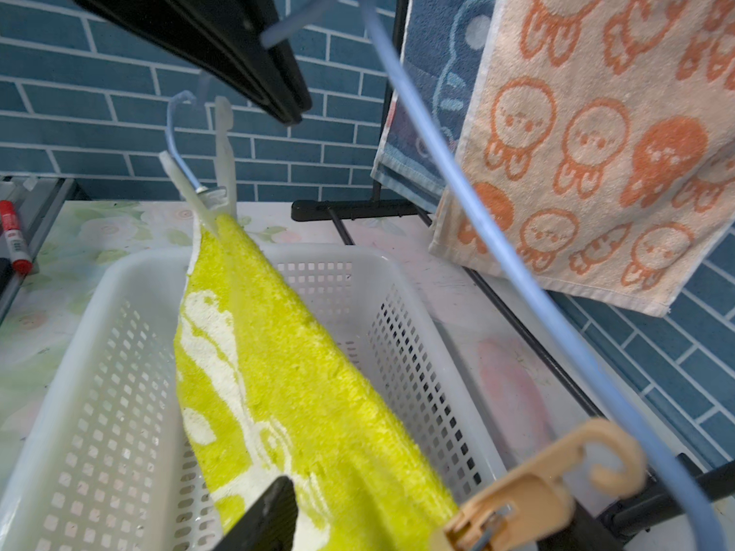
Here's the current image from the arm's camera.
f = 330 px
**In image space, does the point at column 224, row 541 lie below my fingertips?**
yes

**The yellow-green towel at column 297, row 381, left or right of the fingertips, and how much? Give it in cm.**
5.1 to the left

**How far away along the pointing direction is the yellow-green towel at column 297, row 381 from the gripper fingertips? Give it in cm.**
5.7

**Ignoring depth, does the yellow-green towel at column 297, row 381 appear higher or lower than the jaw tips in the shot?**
higher

